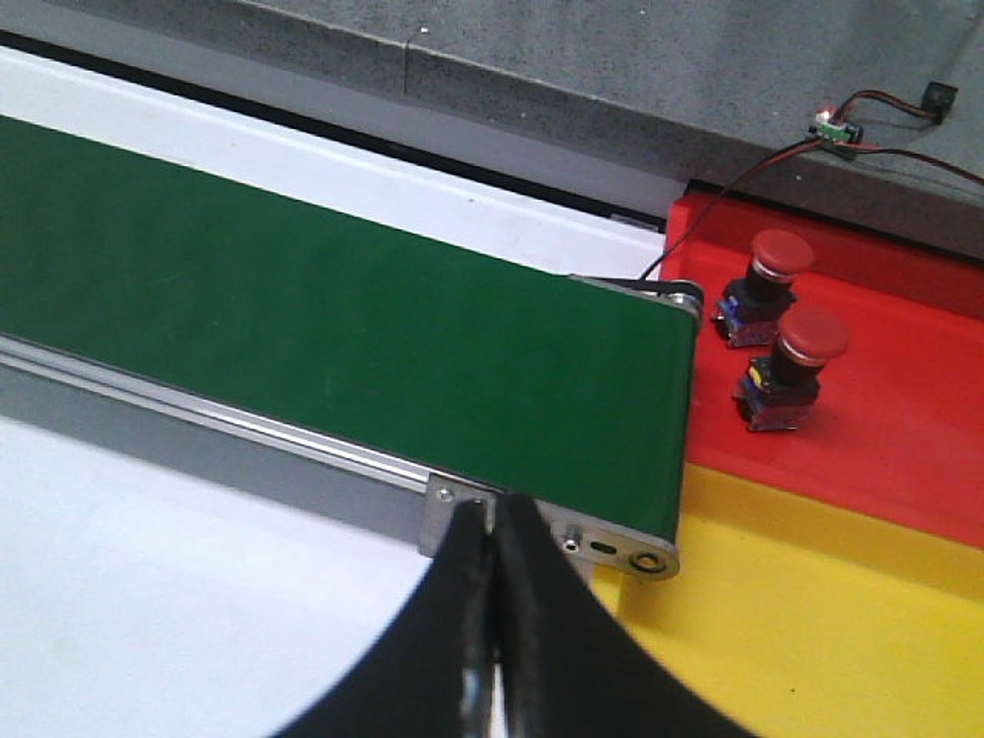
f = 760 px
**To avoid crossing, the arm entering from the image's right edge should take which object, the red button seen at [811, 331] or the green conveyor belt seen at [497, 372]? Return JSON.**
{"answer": "the red button"}

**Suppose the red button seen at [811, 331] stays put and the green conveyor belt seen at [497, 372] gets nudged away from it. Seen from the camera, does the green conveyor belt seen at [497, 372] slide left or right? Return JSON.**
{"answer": "left"}

